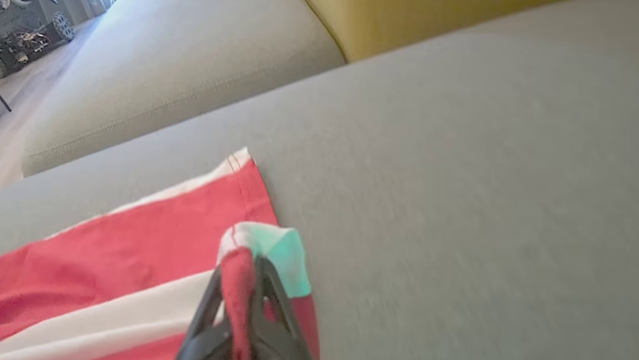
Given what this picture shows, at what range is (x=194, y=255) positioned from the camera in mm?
244

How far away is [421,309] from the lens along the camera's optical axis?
0.21m

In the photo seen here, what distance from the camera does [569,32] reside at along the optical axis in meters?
0.40

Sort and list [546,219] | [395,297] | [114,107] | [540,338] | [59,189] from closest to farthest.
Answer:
1. [540,338]
2. [395,297]
3. [546,219]
4. [59,189]
5. [114,107]

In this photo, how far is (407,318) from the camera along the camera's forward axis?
8.06 inches

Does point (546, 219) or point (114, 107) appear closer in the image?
point (546, 219)

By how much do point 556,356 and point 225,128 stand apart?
12.37 inches

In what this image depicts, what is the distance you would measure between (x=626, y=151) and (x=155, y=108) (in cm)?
55.6

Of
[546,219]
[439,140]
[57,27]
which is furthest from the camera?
[57,27]

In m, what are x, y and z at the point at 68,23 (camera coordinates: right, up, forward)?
(-1.978, 1.262, 3.144)

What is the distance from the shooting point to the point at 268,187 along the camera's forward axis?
30.2 centimetres

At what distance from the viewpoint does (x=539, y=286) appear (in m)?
0.21

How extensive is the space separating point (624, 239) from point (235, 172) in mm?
230

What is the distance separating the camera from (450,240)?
0.774 feet

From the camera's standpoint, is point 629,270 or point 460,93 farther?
point 460,93

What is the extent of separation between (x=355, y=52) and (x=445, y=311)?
50.6 centimetres

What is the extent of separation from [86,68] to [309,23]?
0.46m

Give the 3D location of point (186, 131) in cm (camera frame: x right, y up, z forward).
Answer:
(-13.6, 5.1, 42.1)

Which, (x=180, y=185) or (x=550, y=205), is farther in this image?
(x=180, y=185)

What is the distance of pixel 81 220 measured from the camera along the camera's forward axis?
1.064 ft

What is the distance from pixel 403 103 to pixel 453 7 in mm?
290

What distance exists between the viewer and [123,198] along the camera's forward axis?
33.8cm

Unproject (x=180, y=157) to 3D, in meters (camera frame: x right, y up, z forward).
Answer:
(-0.128, 0.022, 0.373)
